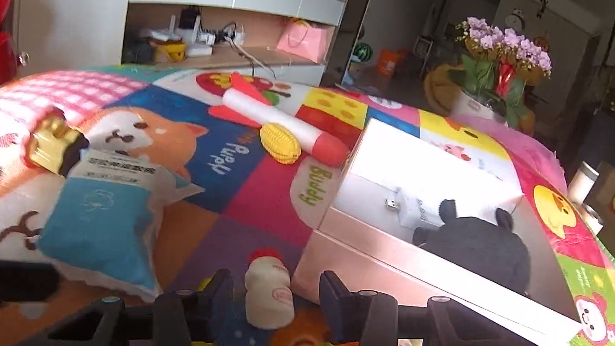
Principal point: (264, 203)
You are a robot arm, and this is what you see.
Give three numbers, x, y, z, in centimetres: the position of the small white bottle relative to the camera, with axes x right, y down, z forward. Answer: (-0.2, 5.3, 17.2)
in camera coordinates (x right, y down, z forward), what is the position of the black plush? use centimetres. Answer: (13.7, 3.0, 19.5)
